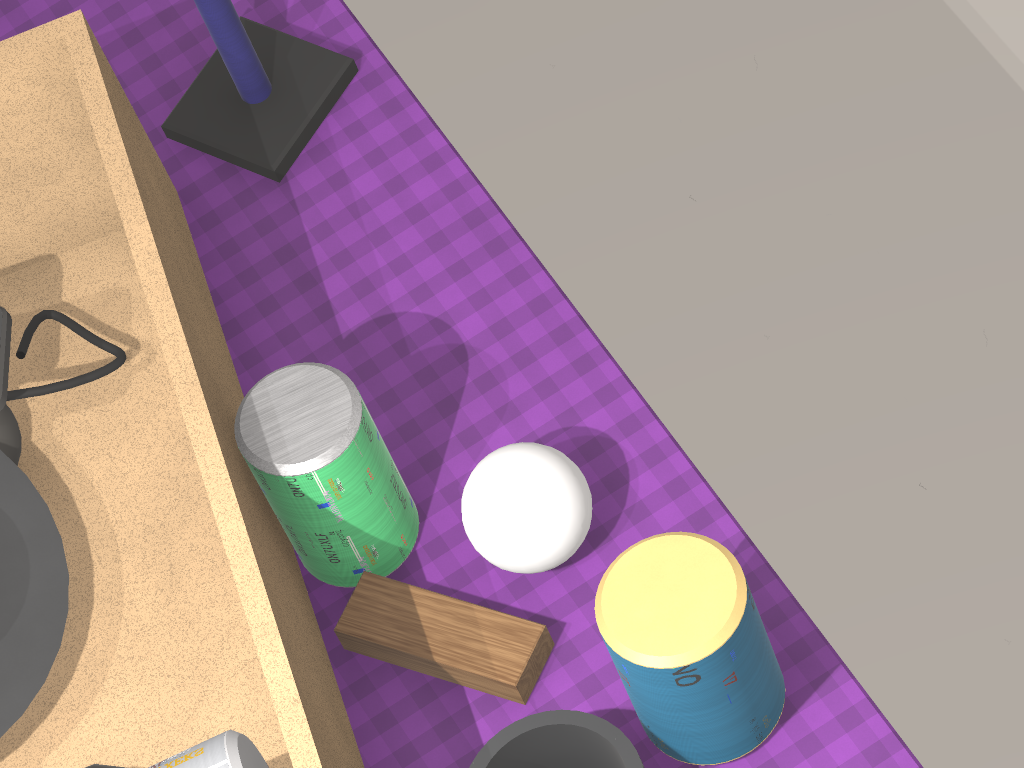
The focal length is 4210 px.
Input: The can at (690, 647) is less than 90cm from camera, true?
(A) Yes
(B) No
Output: B
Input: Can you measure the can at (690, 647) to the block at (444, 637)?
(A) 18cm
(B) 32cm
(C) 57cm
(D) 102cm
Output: A
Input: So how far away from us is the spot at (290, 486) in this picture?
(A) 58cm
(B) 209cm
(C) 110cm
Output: B
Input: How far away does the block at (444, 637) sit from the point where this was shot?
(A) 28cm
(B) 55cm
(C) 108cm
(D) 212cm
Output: D
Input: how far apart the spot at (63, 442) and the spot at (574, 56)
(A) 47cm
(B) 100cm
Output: B
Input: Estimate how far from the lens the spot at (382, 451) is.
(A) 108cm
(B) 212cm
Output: B
